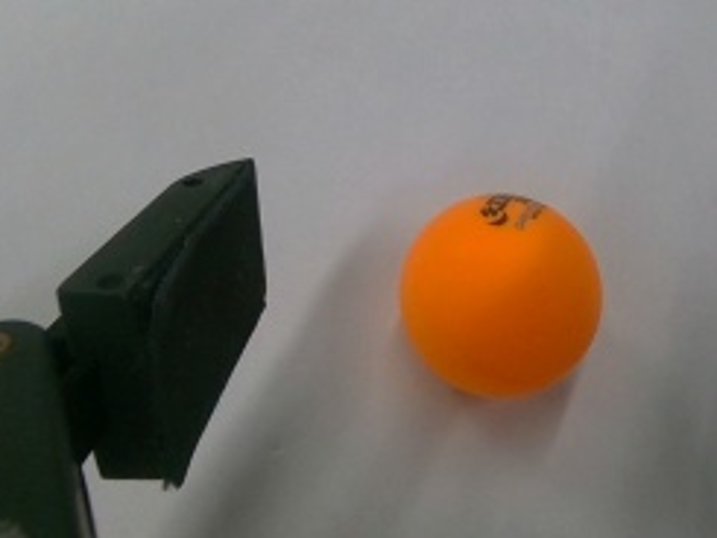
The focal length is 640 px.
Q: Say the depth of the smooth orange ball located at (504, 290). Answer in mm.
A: 112 mm
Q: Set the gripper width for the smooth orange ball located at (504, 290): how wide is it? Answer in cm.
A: 4 cm
